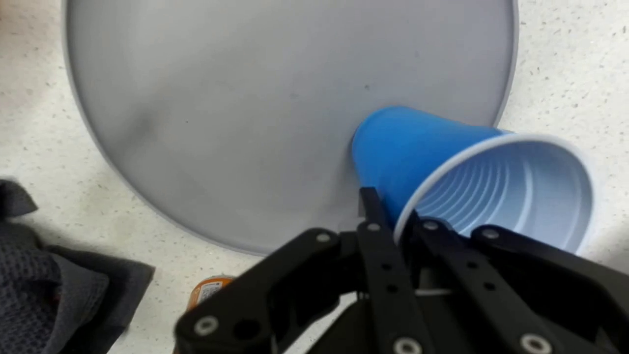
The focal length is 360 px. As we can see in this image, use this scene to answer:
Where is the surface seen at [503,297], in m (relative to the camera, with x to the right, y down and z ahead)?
(0.043, 0.029, 0.083)

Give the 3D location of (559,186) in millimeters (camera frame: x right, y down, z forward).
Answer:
(105, 6, 156)

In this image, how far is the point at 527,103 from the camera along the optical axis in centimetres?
25.3

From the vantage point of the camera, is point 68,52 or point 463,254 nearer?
point 463,254

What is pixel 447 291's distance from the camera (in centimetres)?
9.6

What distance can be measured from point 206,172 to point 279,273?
170 mm

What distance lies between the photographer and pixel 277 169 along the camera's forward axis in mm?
257

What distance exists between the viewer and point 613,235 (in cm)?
31.7

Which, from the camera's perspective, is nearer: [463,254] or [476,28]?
[463,254]

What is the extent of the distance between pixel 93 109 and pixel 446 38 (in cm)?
22.2

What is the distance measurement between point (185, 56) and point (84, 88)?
6.2 centimetres

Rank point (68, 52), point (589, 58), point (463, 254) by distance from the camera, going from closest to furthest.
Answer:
1. point (463, 254)
2. point (68, 52)
3. point (589, 58)

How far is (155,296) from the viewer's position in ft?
1.02

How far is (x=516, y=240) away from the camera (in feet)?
0.38

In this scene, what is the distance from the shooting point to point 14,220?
0.866 ft

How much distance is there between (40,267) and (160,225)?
7.9 centimetres

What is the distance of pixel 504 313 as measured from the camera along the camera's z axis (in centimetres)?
7.8

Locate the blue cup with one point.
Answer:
(420, 148)
